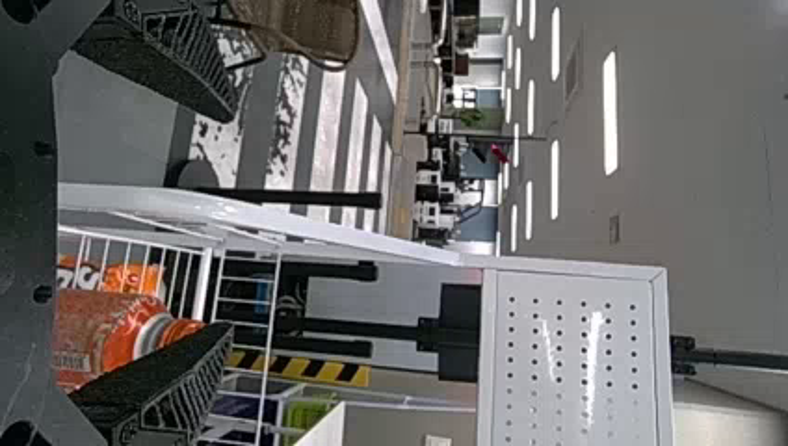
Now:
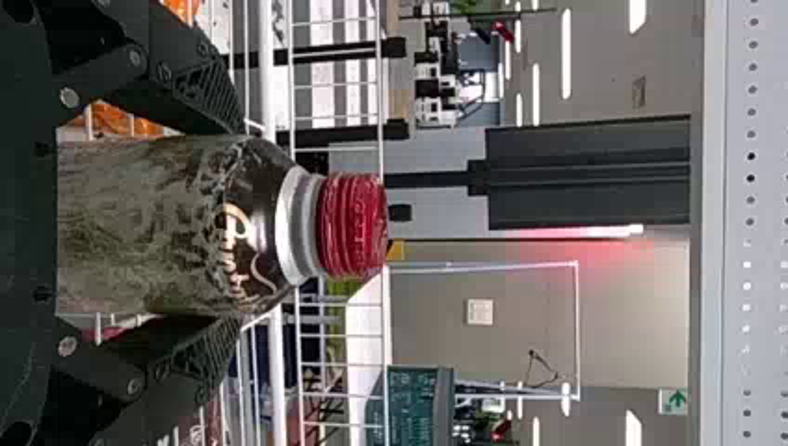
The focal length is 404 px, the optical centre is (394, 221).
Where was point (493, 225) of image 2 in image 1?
[443, 377]
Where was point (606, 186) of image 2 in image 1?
hidden
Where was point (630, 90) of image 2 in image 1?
[608, 224]
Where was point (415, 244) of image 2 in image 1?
[379, 371]
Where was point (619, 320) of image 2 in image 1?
out of view
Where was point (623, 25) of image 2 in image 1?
[600, 165]
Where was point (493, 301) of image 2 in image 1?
[450, 441]
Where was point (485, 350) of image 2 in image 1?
out of view
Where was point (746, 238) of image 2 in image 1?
out of view
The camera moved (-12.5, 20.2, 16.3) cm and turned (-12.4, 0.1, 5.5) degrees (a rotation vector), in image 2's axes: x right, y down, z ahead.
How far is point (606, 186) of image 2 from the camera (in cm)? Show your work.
Same point in image 1: hidden, so can't triangulate
Estimated depth ≈ 120.8 cm
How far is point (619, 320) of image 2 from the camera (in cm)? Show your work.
Same point in image 1: out of view, so can't triangulate
Estimated depth ≈ 186.4 cm
